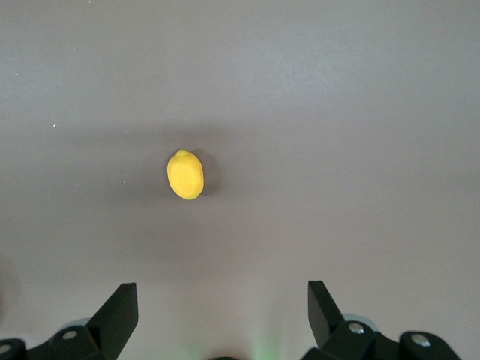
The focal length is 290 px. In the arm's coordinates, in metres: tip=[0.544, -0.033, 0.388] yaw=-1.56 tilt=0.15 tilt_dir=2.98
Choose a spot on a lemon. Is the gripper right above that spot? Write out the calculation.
Lemon: pixel (184, 169)
Spot straight below the gripper: (239, 157)
Offset right in the image ≈ -0.092 m
Offset up in the image ≈ -0.008 m
Image right, in the arm's axes = (cos(yaw), sin(yaw)) = (cos(-1.56), sin(-1.56)) = (0.011, -1.000)
Image up, in the arm's axes = (-sin(yaw), cos(yaw)) = (1.000, 0.011)
Move = offset right × image right + offset up × image up = -0.092 × (0.011, -1.000) + (-0.008) × (1.000, 0.011) = (-0.009, 0.092) m
Target = tip + move = (0.544, -0.033) + (-0.009, 0.092) = (0.535, 0.059) m
Length of the move = √((-0.009)² + 0.092²) = 0.092 m
Lined up (within 0.02 m)? 0.092 ≥ 0.02, so no
